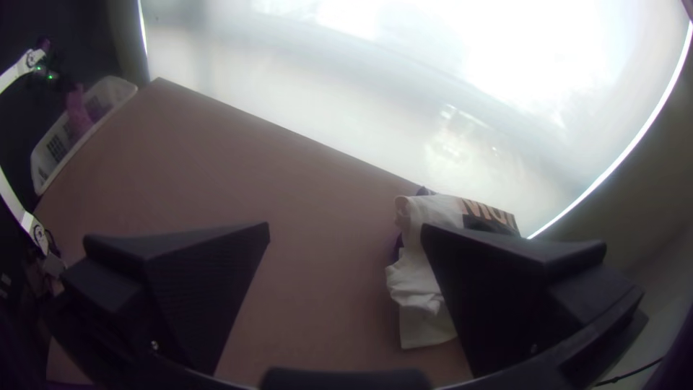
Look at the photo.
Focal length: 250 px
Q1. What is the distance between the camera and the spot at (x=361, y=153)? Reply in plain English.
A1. Estimated at 0.750 metres.

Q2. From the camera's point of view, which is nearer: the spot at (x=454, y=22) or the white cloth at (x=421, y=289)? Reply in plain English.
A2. The white cloth at (x=421, y=289), it seems.

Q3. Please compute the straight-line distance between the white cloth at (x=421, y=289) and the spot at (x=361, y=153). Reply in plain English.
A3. The distance is about 0.471 metres.

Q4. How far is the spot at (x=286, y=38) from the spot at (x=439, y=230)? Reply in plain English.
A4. Straight line: 0.656 metres.

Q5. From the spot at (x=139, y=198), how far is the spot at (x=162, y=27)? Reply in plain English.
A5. Around 0.763 metres, point to point.

